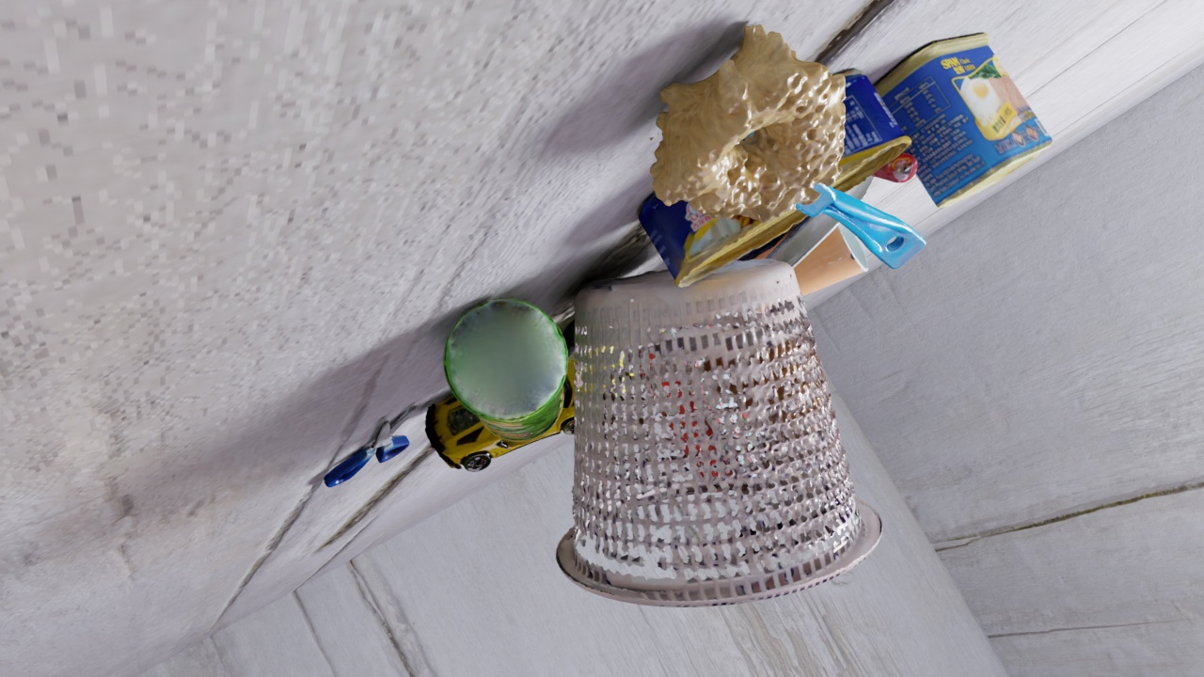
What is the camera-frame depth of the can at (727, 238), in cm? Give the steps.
Edges: (680, 286), (910, 140)
Physical size across the line of sight ≈ 15.3 cm
Apparent size = sqrt((910 - 680)^2 + (286 - 140)^2) = 272 px
Focal length ≈ 860 px
Depth = focal length * physical size / apparent size = 860 * 15.3 / 272 = 48.4 cm
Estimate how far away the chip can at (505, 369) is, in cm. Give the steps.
Edges: (505, 298), (505, 440)
Physical size across the line of sight ≈ 9.6 cm
Apparent size = 440 - 298 = 142 px
Depth = focal length * physical size / apparent size = 860 * 9.6 / 142 = 58.1 cm
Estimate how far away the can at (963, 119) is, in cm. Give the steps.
Edges: (917, 49), (999, 179)
Physical size across the line of sight ≈ 9.5 cm
Apparent size = sqrt((999 - 917)^2 + (179 - 49)^2) = 154 px
Depth = focal length * physical size / apparent size = 860 * 9.5 / 154 = 53.1 cm
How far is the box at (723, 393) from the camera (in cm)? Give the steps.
Edges: (725, 315), (724, 492)
Physical size across the line of sight ≈ 18.3 cm
Apparent size = sqrt((725 - 724)^2 + (492 - 315)^2) = 177 px
Depth = focal length * physical size / apparent size = 860 * 18.3 / 177 = 88.9 cm
